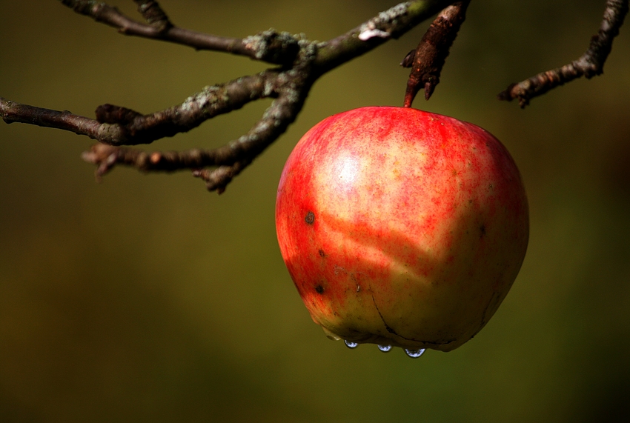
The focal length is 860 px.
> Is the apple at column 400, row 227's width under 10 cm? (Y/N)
Y
